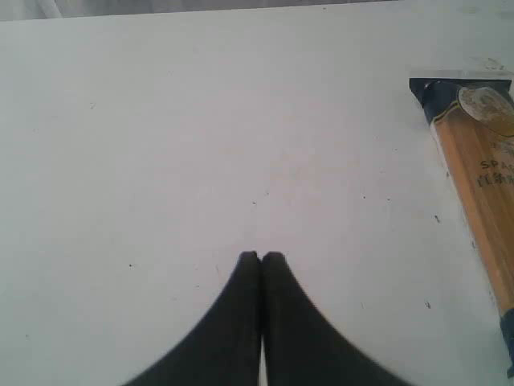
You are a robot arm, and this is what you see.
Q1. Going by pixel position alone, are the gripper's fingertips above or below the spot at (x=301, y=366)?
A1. In the photo, the gripper's fingertips are above the spot at (x=301, y=366).

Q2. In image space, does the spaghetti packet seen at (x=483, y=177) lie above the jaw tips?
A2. Yes.

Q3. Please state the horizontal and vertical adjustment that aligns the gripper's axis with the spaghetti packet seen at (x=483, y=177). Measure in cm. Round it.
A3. You'd move 17 cm to the right and 3 cm down.

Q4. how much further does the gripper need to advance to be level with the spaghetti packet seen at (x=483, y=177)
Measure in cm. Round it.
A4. 18 cm ahead.

